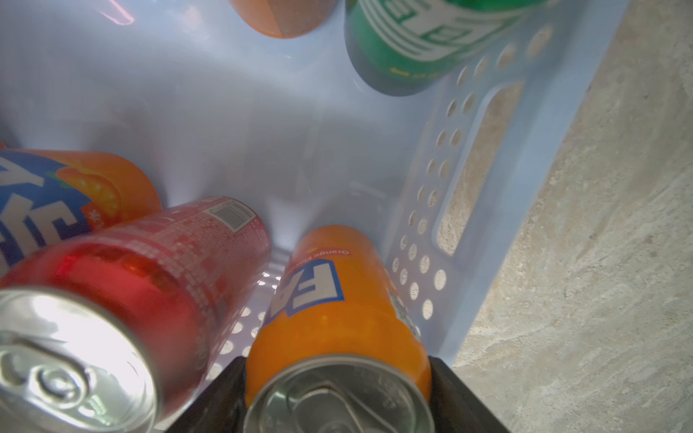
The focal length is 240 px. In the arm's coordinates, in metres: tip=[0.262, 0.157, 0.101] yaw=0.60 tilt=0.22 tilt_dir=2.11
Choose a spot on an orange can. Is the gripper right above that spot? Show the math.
Orange can: pixel (337, 300)
Where the gripper would land: (335, 270)
Error right in the picture: about 0.000 m
Error up in the picture: about 0.029 m, ignoring height (the point only appears below the landing spot because of the viewpoint)
Picture right, in the arm's axes = (cos(yaw), sin(yaw)) = (cos(0.60), sin(0.60)) = (0.825, 0.565)
Picture up, in the arm's axes = (-sin(yaw), cos(yaw)) = (-0.565, 0.825)
Move = error right * picture right + error up * picture up = 0.000 * (0.825, 0.565) + 0.029 * (-0.565, 0.825) = (-0.016, 0.024) m
Target = tip + move = (0.262, 0.157) + (-0.016, 0.024) = (0.246, 0.181) m
Distance to move = sqrt((-0.016)^2 + 0.024^2) = 0.029 m
Lined up (within 0.02 m)? 0.029 >= 0.02, so no
